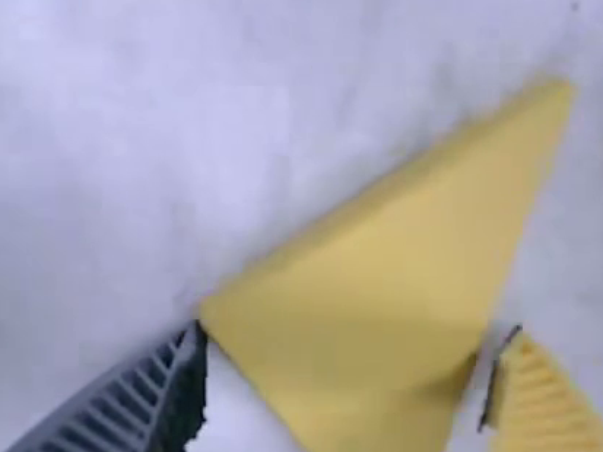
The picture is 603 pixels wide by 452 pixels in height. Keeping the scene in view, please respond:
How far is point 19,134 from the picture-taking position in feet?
0.347

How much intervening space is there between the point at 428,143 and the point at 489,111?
0.035 feet

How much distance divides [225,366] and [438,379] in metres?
0.039

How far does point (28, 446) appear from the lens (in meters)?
0.089

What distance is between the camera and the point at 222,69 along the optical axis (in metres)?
0.104

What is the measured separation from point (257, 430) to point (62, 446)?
0.161ft

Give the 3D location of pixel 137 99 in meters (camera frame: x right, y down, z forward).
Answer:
(-0.026, -0.020, 0.105)

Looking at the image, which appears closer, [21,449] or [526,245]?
[21,449]

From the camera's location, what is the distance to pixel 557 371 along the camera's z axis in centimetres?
11.1

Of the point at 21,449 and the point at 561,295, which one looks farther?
the point at 561,295

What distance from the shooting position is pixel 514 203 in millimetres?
110

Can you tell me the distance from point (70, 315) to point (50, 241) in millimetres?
15

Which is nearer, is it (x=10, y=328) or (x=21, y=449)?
(x=21, y=449)

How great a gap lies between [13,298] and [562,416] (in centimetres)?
9.4

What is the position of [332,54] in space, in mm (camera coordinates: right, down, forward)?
(5, -27, 105)

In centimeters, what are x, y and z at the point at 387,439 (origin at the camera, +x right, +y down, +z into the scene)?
(1.6, 3.9, 12.4)

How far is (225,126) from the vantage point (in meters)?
0.108

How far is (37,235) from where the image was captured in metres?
0.113

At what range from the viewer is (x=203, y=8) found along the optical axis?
10.0 cm

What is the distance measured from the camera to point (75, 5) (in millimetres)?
99

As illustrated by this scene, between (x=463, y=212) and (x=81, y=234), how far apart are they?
0.065m
